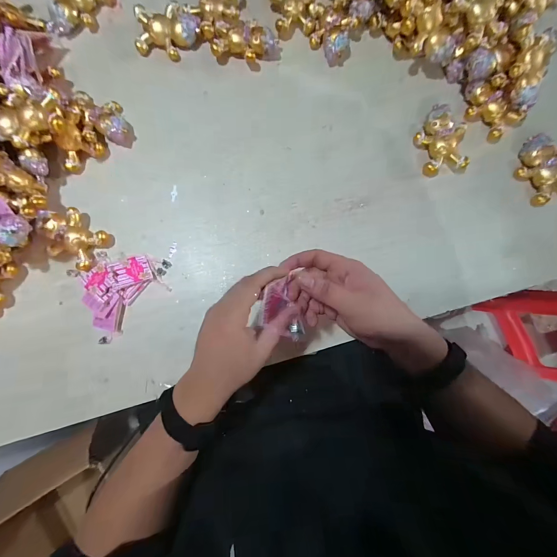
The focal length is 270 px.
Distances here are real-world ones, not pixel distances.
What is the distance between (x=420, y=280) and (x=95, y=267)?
557 mm

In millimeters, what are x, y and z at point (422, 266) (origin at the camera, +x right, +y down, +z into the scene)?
(257, -21, 473)

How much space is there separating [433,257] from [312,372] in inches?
11.46

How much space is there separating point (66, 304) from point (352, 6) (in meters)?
0.704

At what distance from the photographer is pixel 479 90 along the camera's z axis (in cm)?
44.8

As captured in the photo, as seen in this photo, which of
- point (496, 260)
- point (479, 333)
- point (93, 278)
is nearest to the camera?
point (93, 278)

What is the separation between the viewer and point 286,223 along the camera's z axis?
467mm

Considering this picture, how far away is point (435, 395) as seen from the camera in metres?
0.342

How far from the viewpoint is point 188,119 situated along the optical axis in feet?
1.527

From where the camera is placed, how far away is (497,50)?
0.423 meters

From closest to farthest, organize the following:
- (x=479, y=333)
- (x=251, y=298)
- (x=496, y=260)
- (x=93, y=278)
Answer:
1. (x=251, y=298)
2. (x=93, y=278)
3. (x=496, y=260)
4. (x=479, y=333)

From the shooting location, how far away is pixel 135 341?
44.5 cm

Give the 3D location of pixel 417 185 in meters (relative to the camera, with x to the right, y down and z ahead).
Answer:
(0.247, -0.165, 0.472)

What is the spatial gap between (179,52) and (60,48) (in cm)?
20.8

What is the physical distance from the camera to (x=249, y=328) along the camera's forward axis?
0.268m

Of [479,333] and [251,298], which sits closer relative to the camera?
[251,298]

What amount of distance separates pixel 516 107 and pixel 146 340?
72.6 cm

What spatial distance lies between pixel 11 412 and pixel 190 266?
0.401 m

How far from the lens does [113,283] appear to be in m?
0.430

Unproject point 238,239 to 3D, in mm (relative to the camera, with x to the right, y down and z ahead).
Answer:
(-69, -69, 465)

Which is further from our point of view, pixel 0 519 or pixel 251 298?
pixel 0 519

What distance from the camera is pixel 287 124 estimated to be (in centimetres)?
46.7
